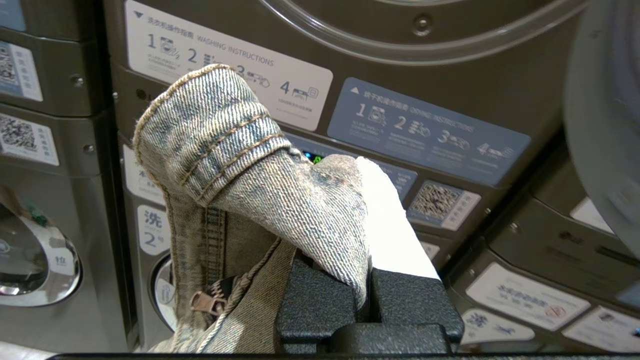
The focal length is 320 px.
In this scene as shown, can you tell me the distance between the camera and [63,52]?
0.489 meters

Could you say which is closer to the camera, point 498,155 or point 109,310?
point 498,155

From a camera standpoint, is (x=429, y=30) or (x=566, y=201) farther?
(x=566, y=201)

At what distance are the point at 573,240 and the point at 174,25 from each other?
0.686 metres

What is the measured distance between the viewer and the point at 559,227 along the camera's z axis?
53.2 cm

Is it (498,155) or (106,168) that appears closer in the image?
(498,155)

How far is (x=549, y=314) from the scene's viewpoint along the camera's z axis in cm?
64.7

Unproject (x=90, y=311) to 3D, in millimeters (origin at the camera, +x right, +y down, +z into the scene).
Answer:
(-660, 371, 917)

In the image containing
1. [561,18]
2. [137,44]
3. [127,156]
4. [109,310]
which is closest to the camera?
[561,18]

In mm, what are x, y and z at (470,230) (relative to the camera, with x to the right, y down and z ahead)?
(269, 91, 598)

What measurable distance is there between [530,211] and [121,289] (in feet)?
3.263

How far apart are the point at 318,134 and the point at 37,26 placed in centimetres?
42.5

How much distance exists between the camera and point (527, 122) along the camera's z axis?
0.456 meters

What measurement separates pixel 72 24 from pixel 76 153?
23.3cm

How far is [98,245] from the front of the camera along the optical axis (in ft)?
2.488

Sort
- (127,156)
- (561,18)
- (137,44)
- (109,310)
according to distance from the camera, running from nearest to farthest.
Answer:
1. (561,18)
2. (137,44)
3. (127,156)
4. (109,310)

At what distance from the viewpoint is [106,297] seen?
886mm

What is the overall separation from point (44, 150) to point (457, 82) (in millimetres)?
704

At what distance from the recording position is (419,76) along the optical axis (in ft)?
1.399

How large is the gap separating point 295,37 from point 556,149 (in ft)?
1.417

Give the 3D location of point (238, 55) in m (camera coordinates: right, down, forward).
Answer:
(-0.112, -0.166, 0.431)

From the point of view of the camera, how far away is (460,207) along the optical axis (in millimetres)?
556

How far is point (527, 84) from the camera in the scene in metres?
0.424
